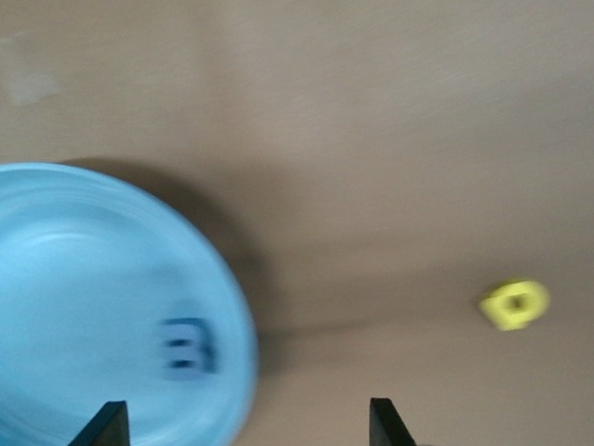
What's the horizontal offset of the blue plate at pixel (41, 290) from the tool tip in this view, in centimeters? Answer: left 11.9 cm
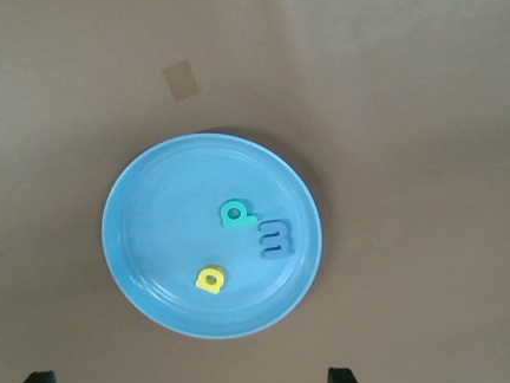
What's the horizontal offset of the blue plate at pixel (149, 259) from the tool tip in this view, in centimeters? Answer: left 6.1 cm
